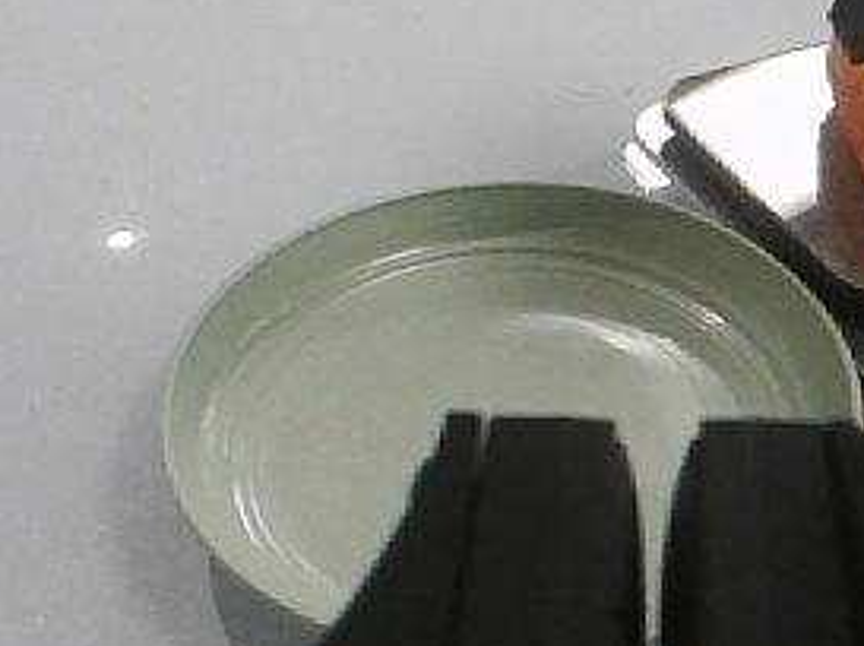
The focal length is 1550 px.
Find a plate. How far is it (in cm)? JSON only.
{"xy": [482, 299], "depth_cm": 51.0}
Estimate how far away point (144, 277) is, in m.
0.522
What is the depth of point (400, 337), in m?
0.491
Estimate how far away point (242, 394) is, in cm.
45.5
